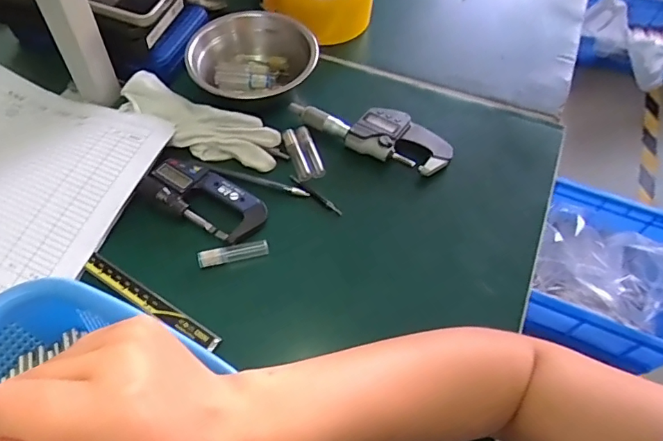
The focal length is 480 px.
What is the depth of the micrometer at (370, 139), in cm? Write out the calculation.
Edges: (290, 103), (450, 159)
Real size ≈ 16.4 cm
Size in the image = √((450 − 290)² + (159 − 103)²) = 170 px
Distance = focal length × real size ÷ size in the image = 480 × 16.4 ÷ 170 = 46.3 cm
